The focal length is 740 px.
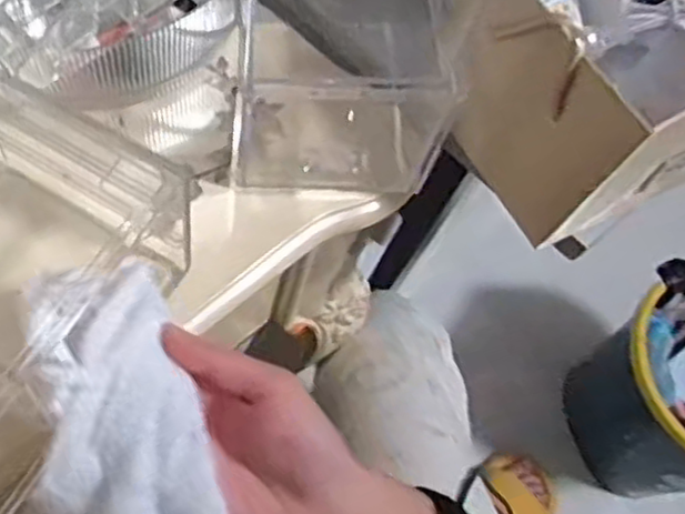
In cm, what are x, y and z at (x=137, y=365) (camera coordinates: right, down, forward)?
(-9.4, 5.0, 32.8)

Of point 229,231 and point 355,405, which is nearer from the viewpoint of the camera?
point 229,231

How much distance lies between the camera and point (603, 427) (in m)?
1.187

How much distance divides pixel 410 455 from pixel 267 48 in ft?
1.173

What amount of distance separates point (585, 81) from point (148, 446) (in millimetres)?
261

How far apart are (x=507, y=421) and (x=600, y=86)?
3.049ft

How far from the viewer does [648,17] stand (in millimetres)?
444

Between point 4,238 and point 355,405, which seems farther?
point 355,405

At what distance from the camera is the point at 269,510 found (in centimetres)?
34.2

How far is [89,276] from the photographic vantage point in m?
0.333

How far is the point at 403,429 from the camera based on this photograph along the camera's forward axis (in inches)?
26.00

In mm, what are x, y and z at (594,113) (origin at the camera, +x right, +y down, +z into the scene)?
(112, -67, 380)

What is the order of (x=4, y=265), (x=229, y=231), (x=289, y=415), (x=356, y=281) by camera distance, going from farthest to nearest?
1. (x=356, y=281)
2. (x=229, y=231)
3. (x=4, y=265)
4. (x=289, y=415)

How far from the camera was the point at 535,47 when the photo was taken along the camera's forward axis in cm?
38.6

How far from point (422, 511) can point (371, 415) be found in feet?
0.983

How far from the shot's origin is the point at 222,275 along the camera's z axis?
0.436 meters

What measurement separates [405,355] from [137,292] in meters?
0.422

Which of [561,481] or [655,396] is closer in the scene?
[655,396]

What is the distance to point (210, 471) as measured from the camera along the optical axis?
33.6 centimetres

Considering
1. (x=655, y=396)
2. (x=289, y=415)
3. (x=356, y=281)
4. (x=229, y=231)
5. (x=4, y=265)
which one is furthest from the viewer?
(x=655, y=396)

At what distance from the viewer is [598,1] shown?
429 millimetres

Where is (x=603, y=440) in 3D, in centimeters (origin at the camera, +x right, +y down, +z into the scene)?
(36.0, 26.4, 118.2)

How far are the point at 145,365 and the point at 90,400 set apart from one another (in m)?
0.029
